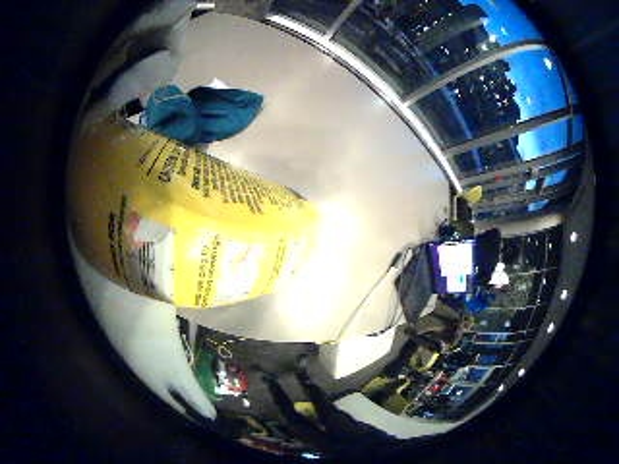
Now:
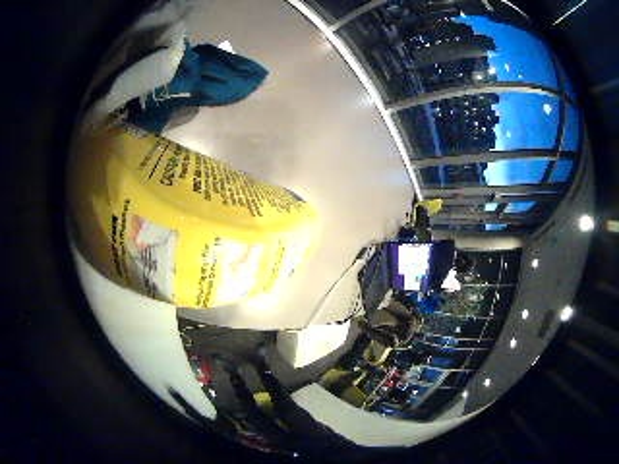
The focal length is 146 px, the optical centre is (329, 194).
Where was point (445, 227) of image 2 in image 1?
[489, 215]
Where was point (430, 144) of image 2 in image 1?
[458, 128]
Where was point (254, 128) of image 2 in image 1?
[265, 152]
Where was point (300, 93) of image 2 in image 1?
[305, 109]
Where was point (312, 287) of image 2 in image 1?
[343, 299]
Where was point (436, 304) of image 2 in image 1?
[485, 301]
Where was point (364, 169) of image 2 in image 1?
[388, 169]
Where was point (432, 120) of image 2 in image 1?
[453, 104]
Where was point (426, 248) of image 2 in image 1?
[468, 244]
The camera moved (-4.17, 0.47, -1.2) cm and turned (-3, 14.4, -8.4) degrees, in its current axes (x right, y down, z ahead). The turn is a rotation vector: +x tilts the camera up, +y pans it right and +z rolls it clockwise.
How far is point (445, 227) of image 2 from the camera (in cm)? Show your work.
Match in image 1: (489, 215)
Lens distortion: too large to triangulate
Estimated depth: about 375.6 cm
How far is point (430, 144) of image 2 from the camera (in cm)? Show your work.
Match in image 1: (458, 128)
Lens distortion: too large to triangulate
Estimated depth: about 231.0 cm
